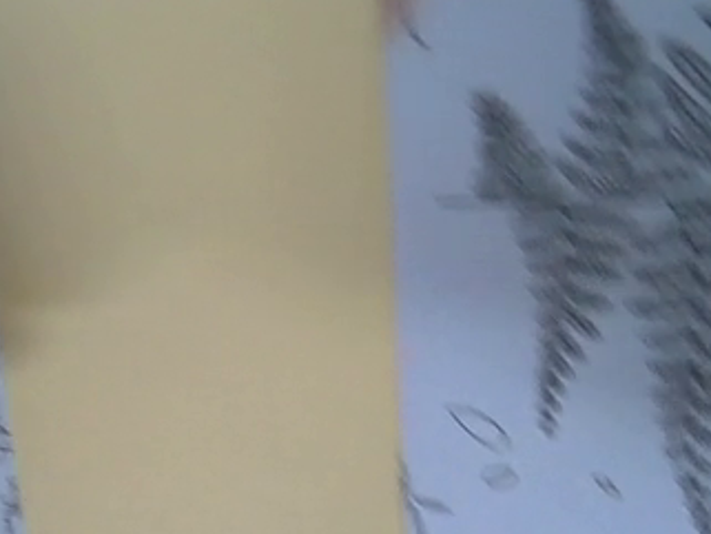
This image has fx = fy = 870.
Checking: how far is pixel (271, 517) from my camera right now?
(A) 16 cm (B) 8 cm (C) 4 cm
(A)
depth of pixel (404, 129)
(A) 14 cm (B) 7 cm (C) 4 cm (D) 26 cm
(A)
Which one is closer up, pixel (588, 488) or pixel (105, 25)?
(A) pixel (105, 25) (B) pixel (588, 488)
(B)
Say the depth of pixel (674, 422).
(A) 5 cm (B) 12 cm
(B)
Tell me the distance from the viewpoint to pixel (145, 235).
(A) 10 cm (B) 17 cm
(B)
If I drew a straight line from pixel (105, 25) to pixel (588, 488), how long would it be?
(A) 2 cm (B) 7 cm (C) 12 cm (D) 4 cm
(C)
If I'm looking through this camera, how far away is pixel (269, 180)?
(A) 15 cm (B) 10 cm
(A)
So how far is pixel (271, 517) from pixel (145, 235)?
(A) 24 cm (B) 15 cm (C) 6 cm (D) 9 cm
(C)
